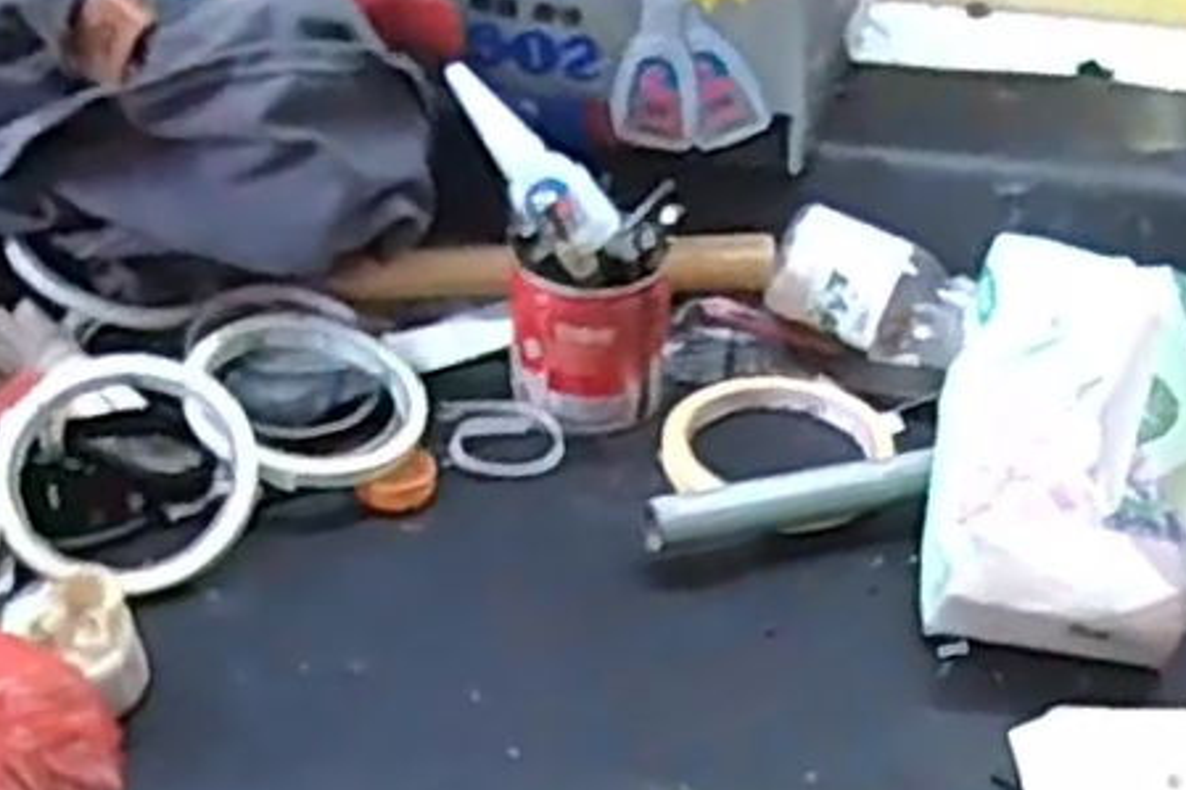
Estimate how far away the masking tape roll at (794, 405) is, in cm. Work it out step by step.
Edges: (657, 466), (895, 417)
Actual size ≈ 10.1 cm
Size in pixels = √((895 - 657)² + (466 - 417)²) = 243 px
Focal length ≈ 1670 px
Depth = focal length × actual size / size in pixels = 1670 × 10.1 / 243 = 69.4 cm
